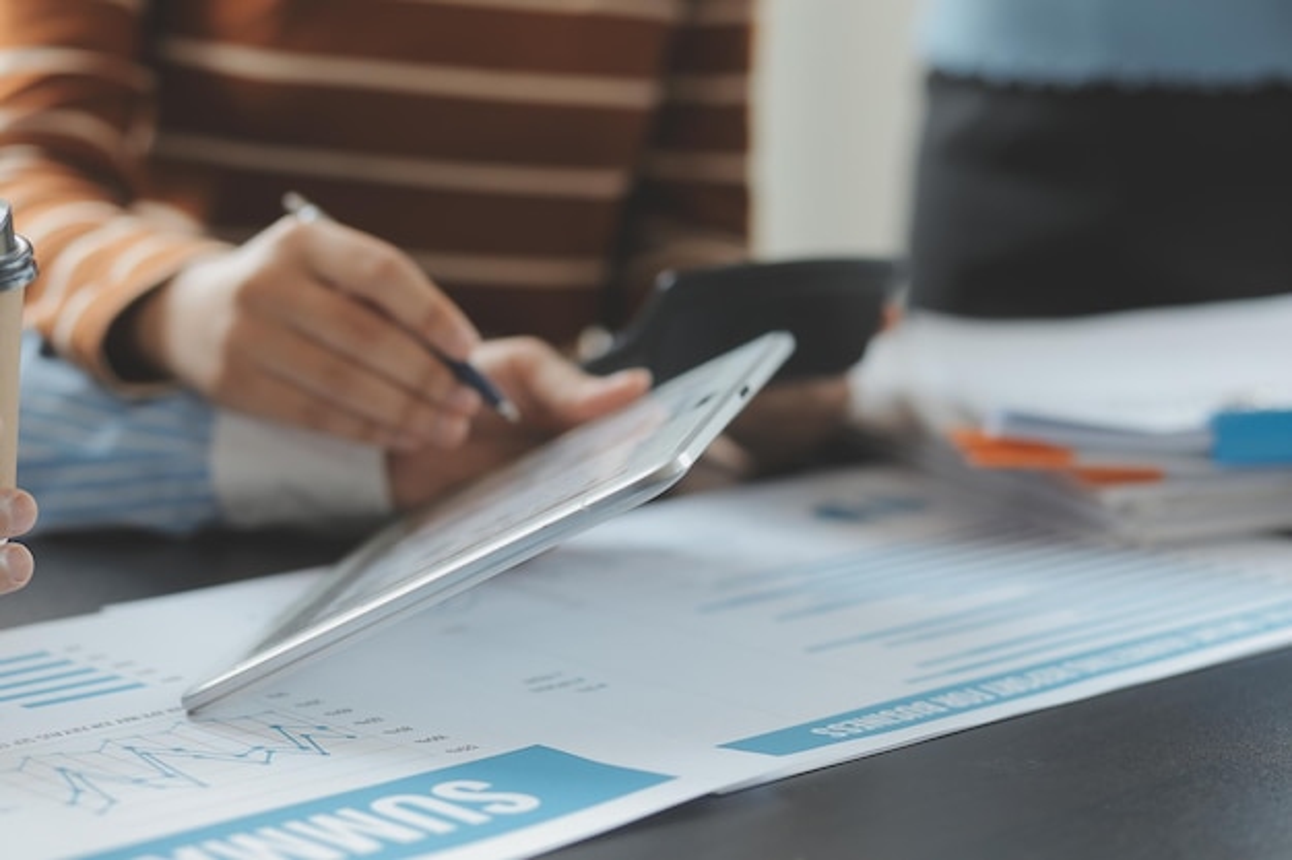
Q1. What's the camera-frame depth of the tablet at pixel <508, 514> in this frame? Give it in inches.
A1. 34.4 in

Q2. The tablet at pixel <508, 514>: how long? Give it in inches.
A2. 9.1 in

